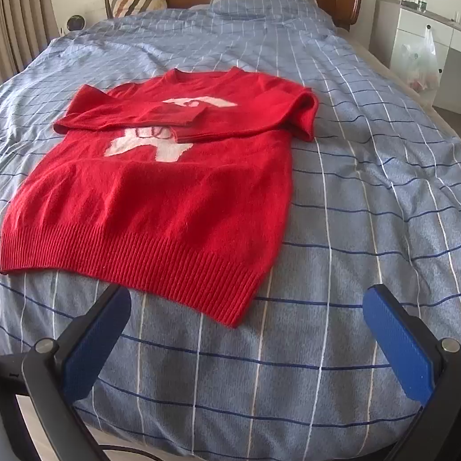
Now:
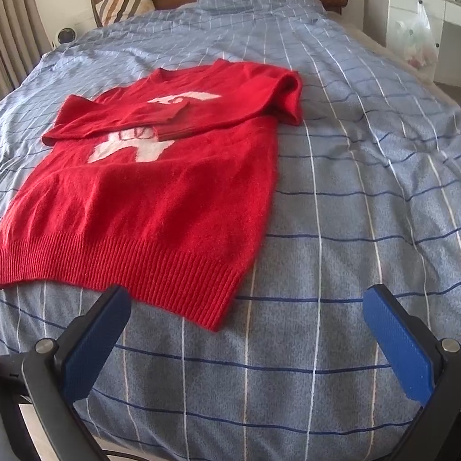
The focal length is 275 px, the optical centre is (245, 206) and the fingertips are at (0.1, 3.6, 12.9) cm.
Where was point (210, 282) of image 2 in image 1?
[231, 282]
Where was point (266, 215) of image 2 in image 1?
[283, 225]
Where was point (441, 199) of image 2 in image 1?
[436, 223]
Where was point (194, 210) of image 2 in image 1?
[216, 214]
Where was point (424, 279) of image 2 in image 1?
[417, 293]
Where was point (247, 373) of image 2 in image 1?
[258, 369]
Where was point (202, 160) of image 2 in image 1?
[223, 167]
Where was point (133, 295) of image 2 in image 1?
[154, 291]
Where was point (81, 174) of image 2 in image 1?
[101, 167]
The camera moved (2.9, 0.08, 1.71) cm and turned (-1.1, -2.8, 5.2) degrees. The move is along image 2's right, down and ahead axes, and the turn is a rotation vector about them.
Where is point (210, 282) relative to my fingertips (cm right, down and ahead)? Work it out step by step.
Same point in image 1: (231, 282)
Lens distortion: small
With the camera's turn undone = (231, 282) rotated by (1.1, 2.8, -5.2) degrees = (251, 277)
Disparity in x = 251 - 210 = 41 px
Pixels from centre = 251 - 245 = 6 px
Depth = (focal length * move right - pixels from centre * move ahead) / disparity = (275 * 2.9 - 6 * 1.71) / 41 = (797.5 - 10.26) / 41 = 787.24 / 41 = 19.2 cm
Right of the camera: about -2.5 cm
Down from the camera: about 5.5 cm
Offset = (right, down, depth) - fingertips = (-2.5, 5.5, 19.2) - (0.1, 3.6, 12.9) = (-2.6, 1.9, 6.3) cm
Would closing now pinch that exact spot? no
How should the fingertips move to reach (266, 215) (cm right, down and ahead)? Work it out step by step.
Same point in image 1: (283, 225)
Lens distortion: small
With the camera's turn undone = (283, 225) rotated by (1.1, 2.8, -5.2) degrees = (298, 216)
Disparity in x = 298 - 266 = 32 px
Pixels from centre = 298 - 245 = 53 px
Depth = (focal length * move right - pixels from centre * move ahead) / disparity = (275 * 2.9 - 53 * 1.71) / 32 = (797.5 - 90.63) / 32 = 706.87 / 32 = 22.1 cm
Right of the camera = (x - centre x) * depth / focal length = (266 - 245) * 22.1 / 275 = 1.7 cm
Down from the camera = (y - centre y) * depth / focal length = (215 - 206) * 22.1 / 275 = 0.7 cm
Offset = (right, down, depth) - fingertips = (1.7, 0.7, 22.1) - (0.1, 3.6, 12.9) = (1.6, -2.9, 9.2) cm
Would closing now pinch that exact spot? no
